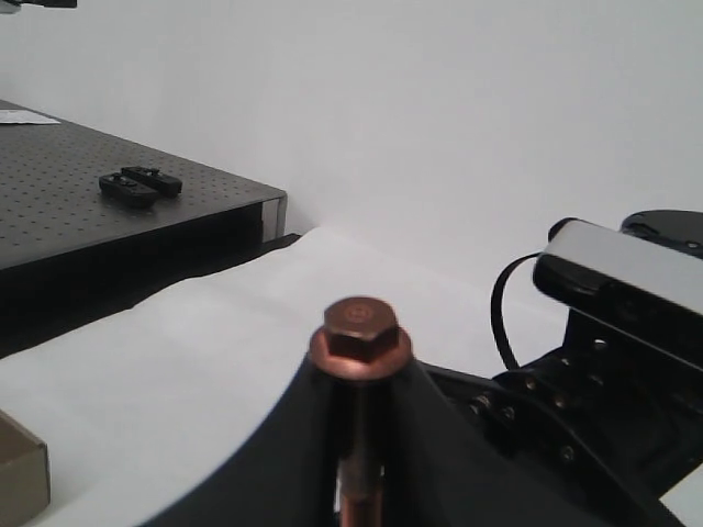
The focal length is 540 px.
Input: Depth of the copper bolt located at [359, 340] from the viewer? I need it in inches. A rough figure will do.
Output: 4 inches.
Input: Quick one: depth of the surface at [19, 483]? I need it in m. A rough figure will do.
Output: 0.33 meters.
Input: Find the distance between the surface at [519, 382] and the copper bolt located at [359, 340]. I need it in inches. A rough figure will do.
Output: 5 inches.
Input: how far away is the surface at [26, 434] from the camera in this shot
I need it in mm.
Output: 345 millimeters.
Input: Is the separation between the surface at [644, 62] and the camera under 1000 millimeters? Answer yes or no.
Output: Yes.
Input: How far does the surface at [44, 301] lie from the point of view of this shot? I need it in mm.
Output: 577 millimeters.
